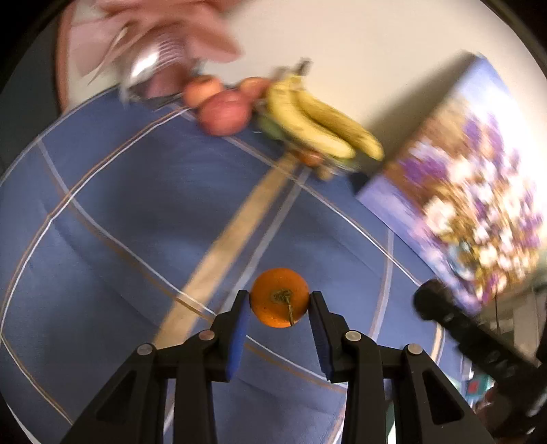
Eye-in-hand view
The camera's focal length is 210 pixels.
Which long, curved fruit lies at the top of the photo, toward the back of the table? Bananas
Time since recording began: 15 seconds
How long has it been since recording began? 15 seconds
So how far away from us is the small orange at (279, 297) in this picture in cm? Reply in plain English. From the viewpoint of this photo, the small orange at (279, 297) is 10.9 cm away.
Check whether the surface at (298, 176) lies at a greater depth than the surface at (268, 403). Yep.
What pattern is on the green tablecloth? Stripes, but the cloth is blue, not green
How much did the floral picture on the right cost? Can't tell from the photo
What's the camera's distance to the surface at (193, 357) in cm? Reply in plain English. From the viewpoint of this photo, the surface at (193, 357) is 6.1 cm away.
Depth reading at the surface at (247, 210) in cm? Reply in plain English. The camera sees the surface at (247, 210) at a depth of 25.3 cm.
